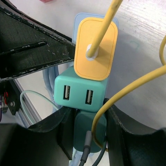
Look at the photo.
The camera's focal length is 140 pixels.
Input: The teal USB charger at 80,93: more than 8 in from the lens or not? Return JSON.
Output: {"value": false}
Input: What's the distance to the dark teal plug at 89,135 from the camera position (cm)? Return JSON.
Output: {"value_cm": 11.0}
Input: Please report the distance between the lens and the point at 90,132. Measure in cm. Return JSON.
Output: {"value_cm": 11.1}
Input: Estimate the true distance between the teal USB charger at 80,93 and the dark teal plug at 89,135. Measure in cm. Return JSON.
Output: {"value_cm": 3.5}
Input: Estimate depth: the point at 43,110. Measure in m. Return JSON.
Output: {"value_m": 0.299}
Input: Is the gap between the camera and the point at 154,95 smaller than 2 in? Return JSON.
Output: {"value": false}
